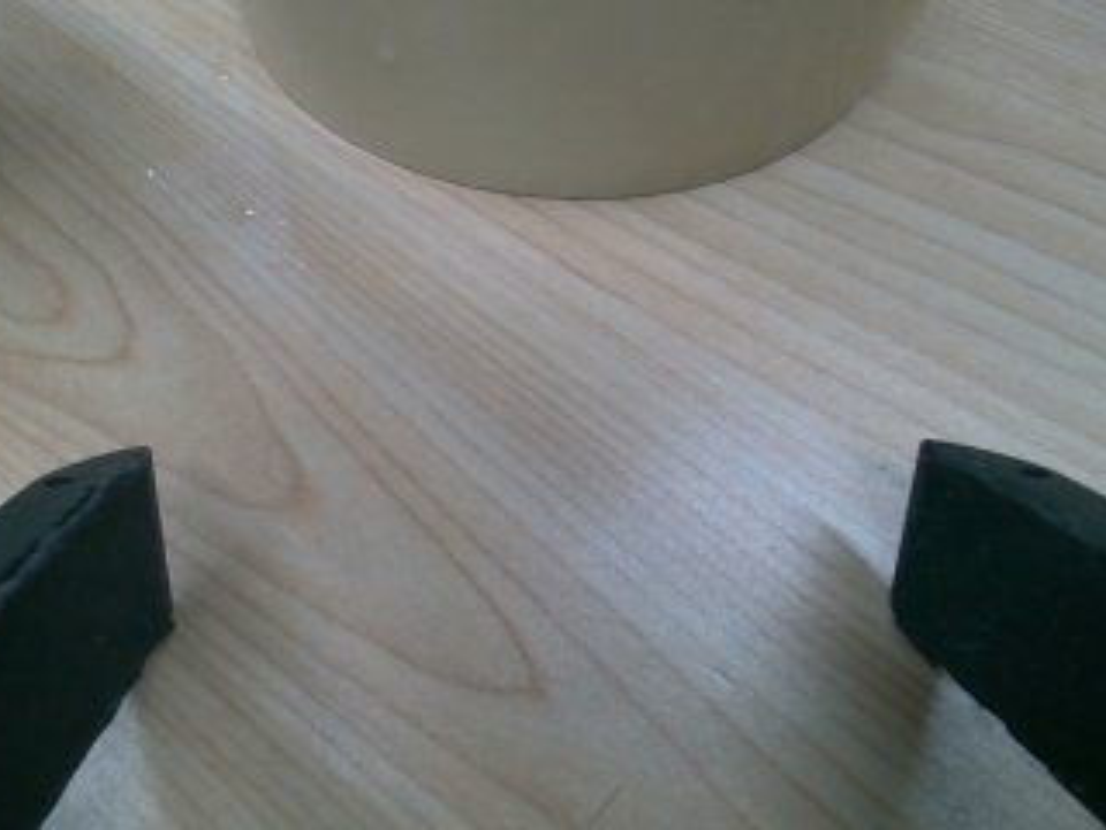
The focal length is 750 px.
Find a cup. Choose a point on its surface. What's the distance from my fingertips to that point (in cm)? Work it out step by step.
Where the fingertips would meet: at (520, 472), depth ≈ 11.2 cm
Cup: at (520, 95), depth ≈ 10.9 cm
Forward = object depth − fingertip depth = 10.9 − 11.2 = -0.3 cm
Right of the fingertips ≈ 0.0 cm
Down from the fingertips ≈ -5.5 cm
Distance = √(forward² + right² + down²) = √((-0.3)² + 0.0² + (-5.5)²) = 5.5 cm
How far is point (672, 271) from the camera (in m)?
0.119
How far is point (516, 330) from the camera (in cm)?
11.4
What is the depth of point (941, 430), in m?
0.107
